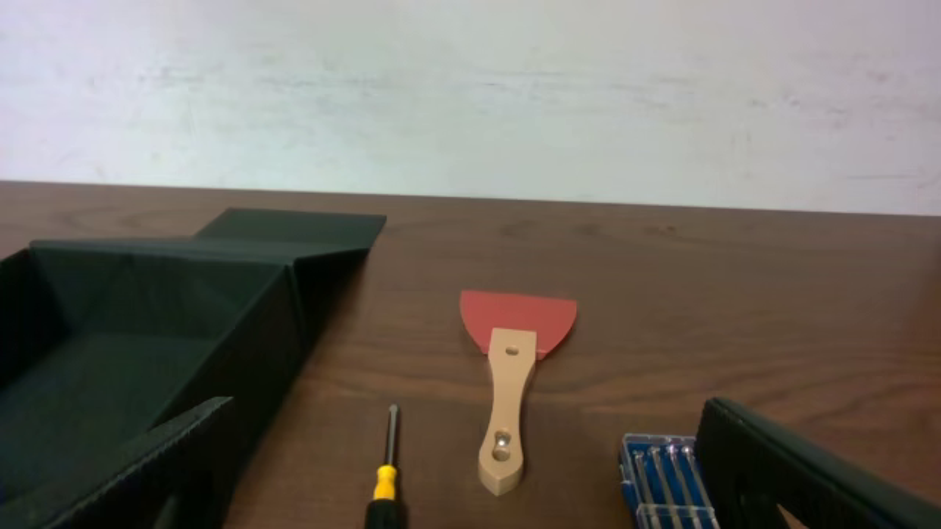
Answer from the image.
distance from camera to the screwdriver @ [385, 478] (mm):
253
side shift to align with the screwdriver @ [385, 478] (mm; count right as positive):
-43
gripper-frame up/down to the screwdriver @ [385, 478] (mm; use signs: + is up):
-138
